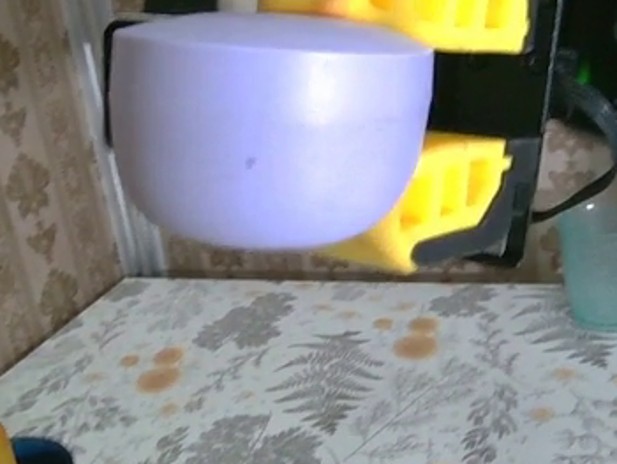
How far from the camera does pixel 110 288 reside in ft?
2.907

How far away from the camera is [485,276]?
790 mm

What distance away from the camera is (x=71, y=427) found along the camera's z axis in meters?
0.589

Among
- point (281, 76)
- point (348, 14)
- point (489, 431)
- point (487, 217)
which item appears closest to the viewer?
point (281, 76)

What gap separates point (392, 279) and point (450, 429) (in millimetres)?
315

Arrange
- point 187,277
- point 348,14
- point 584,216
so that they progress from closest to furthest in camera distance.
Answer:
point 348,14 < point 584,216 < point 187,277

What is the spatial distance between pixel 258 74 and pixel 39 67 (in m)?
0.756

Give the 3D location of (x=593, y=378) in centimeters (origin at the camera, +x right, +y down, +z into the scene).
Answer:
(22.8, 11.7, 55.2)

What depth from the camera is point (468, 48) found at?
0.434 ft

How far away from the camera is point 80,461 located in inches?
21.37

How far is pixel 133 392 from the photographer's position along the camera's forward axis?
627mm

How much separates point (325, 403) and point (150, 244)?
16.67 inches

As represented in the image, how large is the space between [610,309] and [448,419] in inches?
7.61

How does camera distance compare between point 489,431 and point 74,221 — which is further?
point 74,221

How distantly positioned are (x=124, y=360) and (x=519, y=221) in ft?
1.912

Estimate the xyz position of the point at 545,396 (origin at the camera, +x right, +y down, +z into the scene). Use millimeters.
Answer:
(185, 128, 539)

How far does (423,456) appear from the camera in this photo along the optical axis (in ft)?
1.624

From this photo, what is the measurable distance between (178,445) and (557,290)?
401 mm

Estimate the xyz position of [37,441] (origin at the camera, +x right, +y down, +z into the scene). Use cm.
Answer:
(-16.6, 12.9, 42.8)

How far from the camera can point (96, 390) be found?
2.097 feet

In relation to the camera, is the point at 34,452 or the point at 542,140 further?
the point at 34,452

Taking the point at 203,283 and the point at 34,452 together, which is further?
the point at 203,283

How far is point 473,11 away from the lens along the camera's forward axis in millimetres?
131
